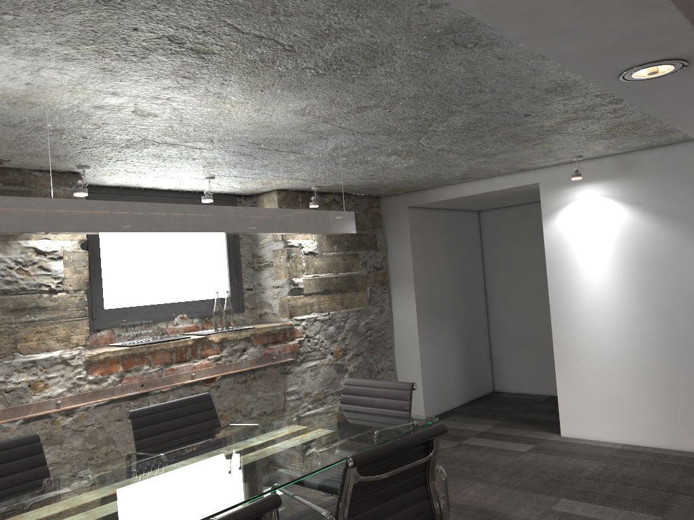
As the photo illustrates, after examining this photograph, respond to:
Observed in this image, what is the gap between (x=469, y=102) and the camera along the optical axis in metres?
2.72

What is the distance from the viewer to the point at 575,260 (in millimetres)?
4660

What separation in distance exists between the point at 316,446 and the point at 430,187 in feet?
11.1

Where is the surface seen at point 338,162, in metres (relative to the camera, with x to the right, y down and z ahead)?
(-0.06, -0.64, 3.91)

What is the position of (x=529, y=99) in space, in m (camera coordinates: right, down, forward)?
(0.84, -0.74, 2.75)

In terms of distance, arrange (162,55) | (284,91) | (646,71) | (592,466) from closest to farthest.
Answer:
(162,55) → (646,71) → (284,91) → (592,466)

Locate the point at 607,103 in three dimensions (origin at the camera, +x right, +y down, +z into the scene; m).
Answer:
(1.27, -0.77, 2.94)

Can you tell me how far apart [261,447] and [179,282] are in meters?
2.25

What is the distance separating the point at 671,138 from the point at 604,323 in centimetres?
142

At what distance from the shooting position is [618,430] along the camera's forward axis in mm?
4491

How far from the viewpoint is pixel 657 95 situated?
2.33 metres

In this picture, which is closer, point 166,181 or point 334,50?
point 334,50

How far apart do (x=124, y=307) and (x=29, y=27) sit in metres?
2.78

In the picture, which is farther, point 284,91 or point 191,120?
point 191,120

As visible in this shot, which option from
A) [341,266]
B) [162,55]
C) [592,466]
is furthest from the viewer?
[341,266]

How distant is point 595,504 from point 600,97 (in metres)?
2.25

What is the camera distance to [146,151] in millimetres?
3180

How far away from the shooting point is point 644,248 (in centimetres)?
433

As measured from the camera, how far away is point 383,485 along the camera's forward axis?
2098 millimetres

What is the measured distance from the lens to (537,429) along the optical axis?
198 inches

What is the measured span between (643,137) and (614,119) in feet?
2.37

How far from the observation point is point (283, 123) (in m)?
2.84

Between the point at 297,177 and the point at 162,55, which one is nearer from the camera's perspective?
the point at 162,55
